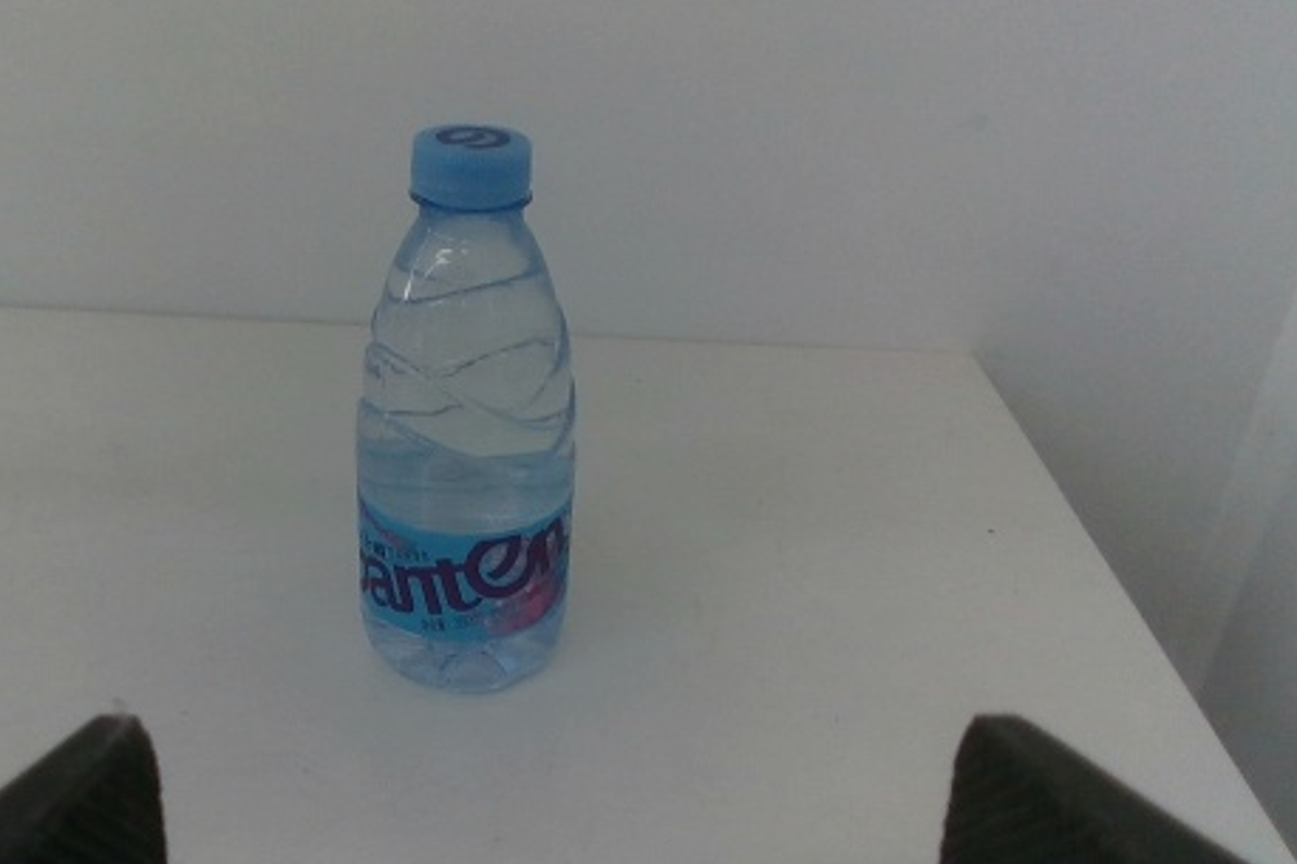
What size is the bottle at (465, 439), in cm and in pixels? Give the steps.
Physical size ≈ 16.5 cm
Endpoints: (465, 126), (465, 689)
Size in the image = 689 − 126 = 563 px
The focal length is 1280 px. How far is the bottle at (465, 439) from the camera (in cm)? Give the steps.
Distance = focal length × physical size / size in the image = 1280 × 16.5 / 563 = 37.5 cm
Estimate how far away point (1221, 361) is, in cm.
63.1
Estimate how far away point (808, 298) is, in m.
0.632
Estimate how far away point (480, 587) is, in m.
0.367
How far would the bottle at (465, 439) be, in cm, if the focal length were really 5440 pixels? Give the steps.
Distance = focal length × physical size / size in the image = 5440 × 16.5 / 563 = 159.4 cm
